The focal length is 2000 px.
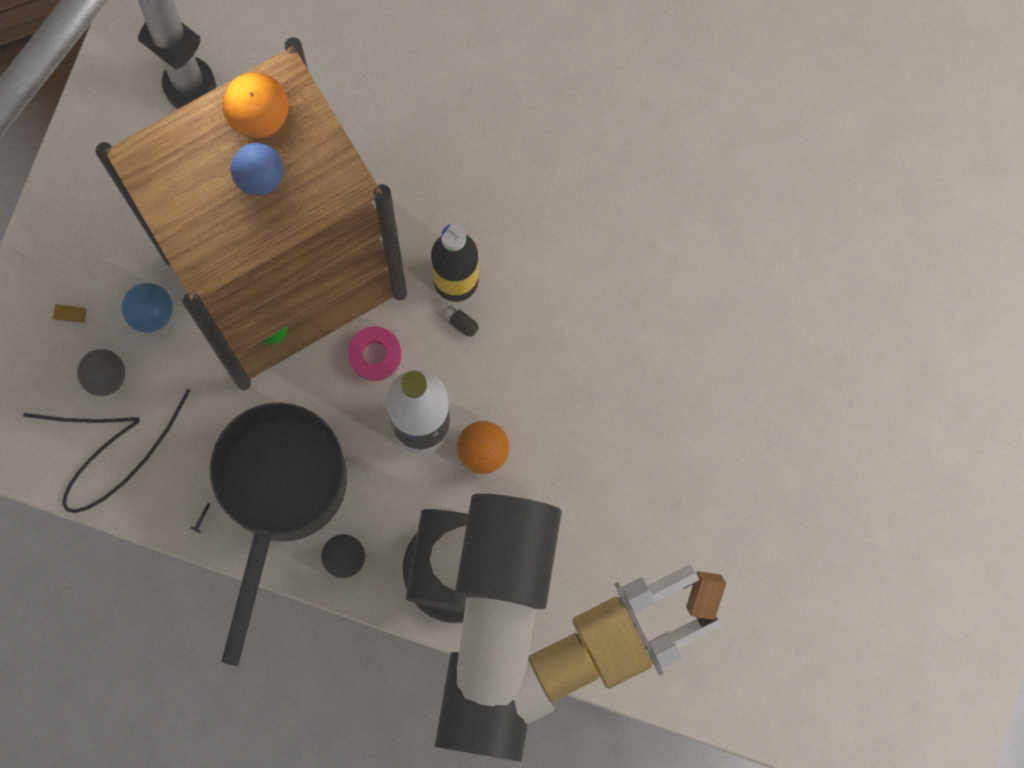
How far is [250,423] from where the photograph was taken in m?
2.595

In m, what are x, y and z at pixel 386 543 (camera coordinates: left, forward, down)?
(0.163, 2.601, 0.208)

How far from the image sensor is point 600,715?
3.493 metres

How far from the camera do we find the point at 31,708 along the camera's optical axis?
3481 mm

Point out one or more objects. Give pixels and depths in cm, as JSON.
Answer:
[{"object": "block", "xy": [69, 313], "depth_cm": 264.2}, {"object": "bottle", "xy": [418, 411], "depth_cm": 240.5}]

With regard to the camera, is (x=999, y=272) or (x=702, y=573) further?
(x=999, y=272)

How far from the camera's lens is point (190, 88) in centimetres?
265.6

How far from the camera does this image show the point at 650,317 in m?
2.662

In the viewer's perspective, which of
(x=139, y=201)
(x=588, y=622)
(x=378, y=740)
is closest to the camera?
(x=139, y=201)

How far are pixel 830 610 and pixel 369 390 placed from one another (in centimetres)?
66.8

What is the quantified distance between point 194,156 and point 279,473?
0.558 metres

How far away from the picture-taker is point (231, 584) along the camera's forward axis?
3526mm

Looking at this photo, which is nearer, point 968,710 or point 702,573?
point 702,573

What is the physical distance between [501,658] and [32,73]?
0.847 meters

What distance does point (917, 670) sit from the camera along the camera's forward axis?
8.468 feet

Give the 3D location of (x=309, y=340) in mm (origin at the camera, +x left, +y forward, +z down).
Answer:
(268, 2638, -57)

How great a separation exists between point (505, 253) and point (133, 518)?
1.976 ft

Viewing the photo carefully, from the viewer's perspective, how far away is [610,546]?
260.5cm
